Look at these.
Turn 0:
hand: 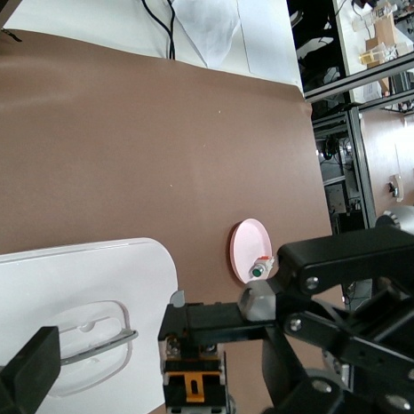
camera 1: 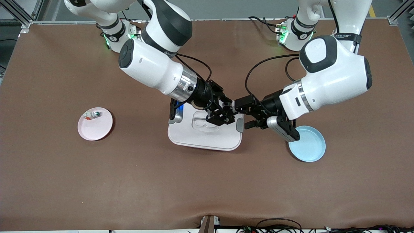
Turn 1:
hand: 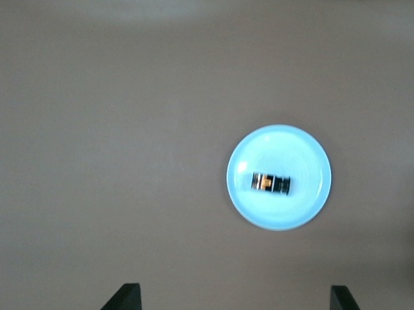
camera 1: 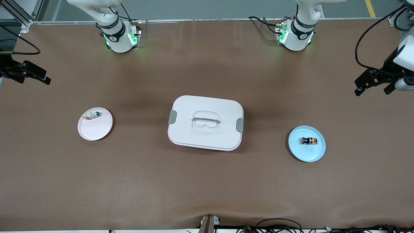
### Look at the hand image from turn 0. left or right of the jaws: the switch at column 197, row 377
Right.

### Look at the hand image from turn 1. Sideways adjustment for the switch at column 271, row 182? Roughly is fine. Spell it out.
Right four centimetres.

